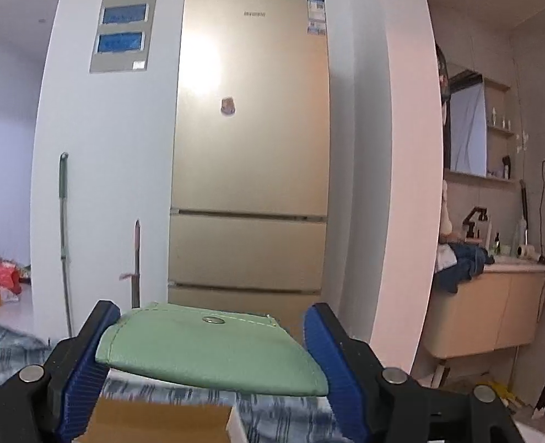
The distance between the lens and the green pouch at column 210, row 355 is 0.3 ft.
Between point column 293, row 221 and the green pouch at column 210, row 355, the distance is 3.4 ft.
From the lens, point column 448, row 170 is about 5.3 ft away.
